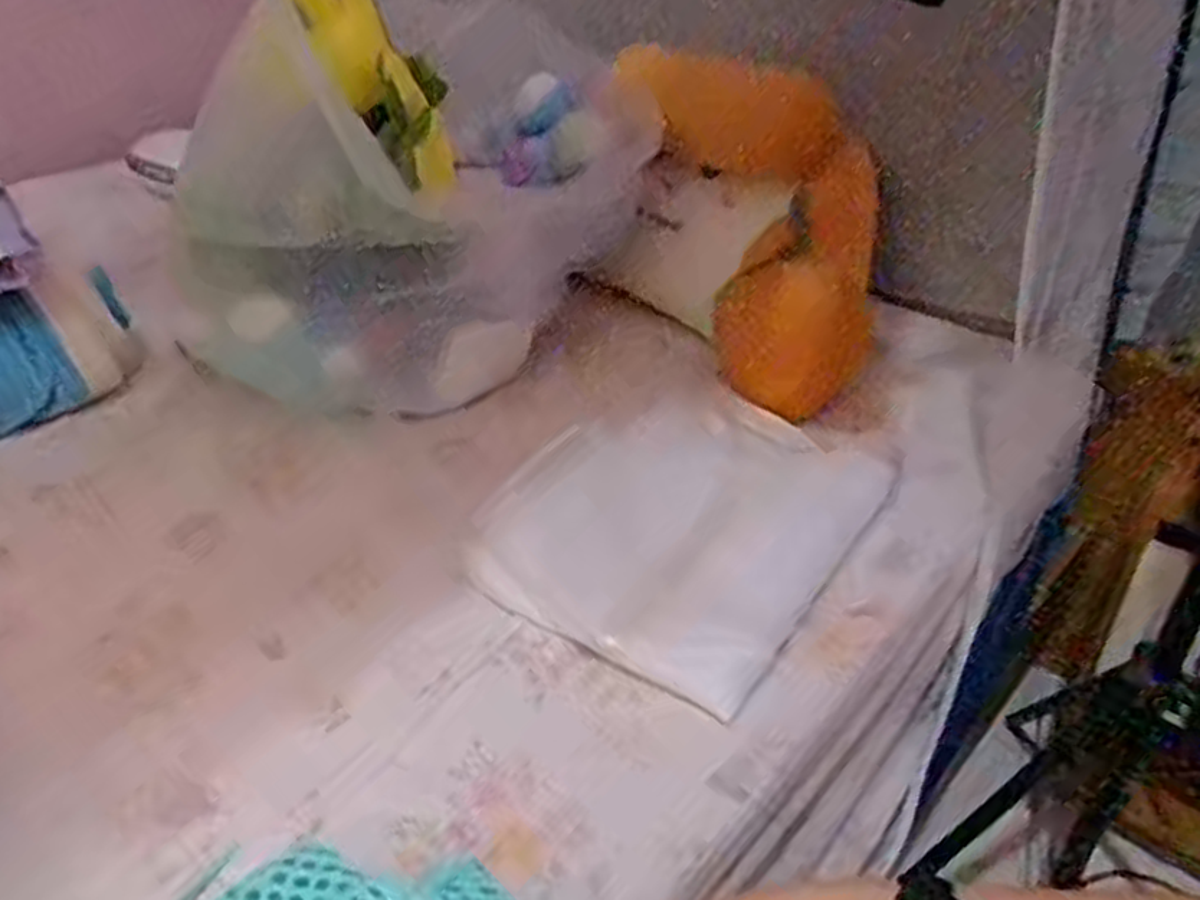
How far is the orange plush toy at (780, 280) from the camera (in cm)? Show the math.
Opposite edges: (678, 49), (808, 420)
Actual size ≈ 41.9 cm
Size in pixels = √((808 - 678)² + (420 - 49)²) = 393 px
Focal length ≈ 970 px
Depth = focal length · actual size / size in pixels = 970 · 41.9 / 393 = 103.4 cm
